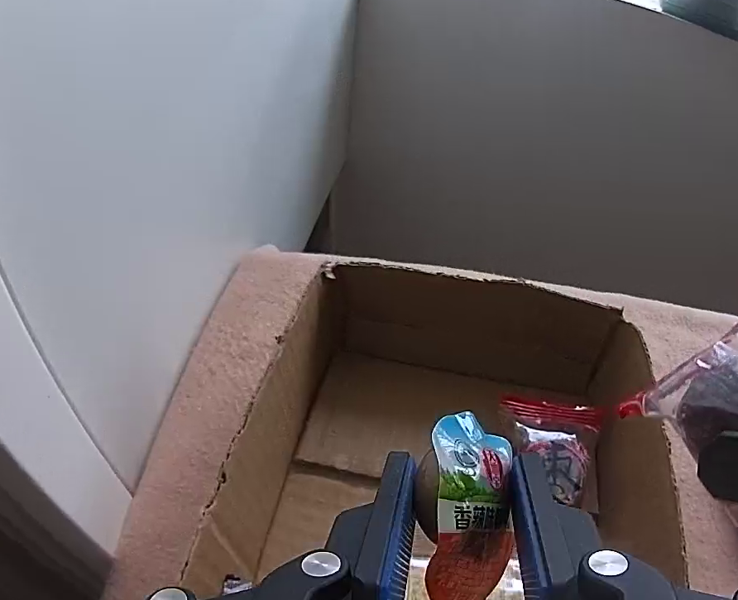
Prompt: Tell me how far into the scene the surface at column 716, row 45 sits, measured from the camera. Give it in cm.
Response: 52.9

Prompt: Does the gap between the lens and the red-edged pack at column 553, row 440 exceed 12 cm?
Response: Yes

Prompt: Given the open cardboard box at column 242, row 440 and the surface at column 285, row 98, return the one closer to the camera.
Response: open cardboard box at column 242, row 440

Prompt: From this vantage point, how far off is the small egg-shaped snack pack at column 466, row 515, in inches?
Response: 3.8

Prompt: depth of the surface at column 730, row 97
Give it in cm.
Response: 56.8

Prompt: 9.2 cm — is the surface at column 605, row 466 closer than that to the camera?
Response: No

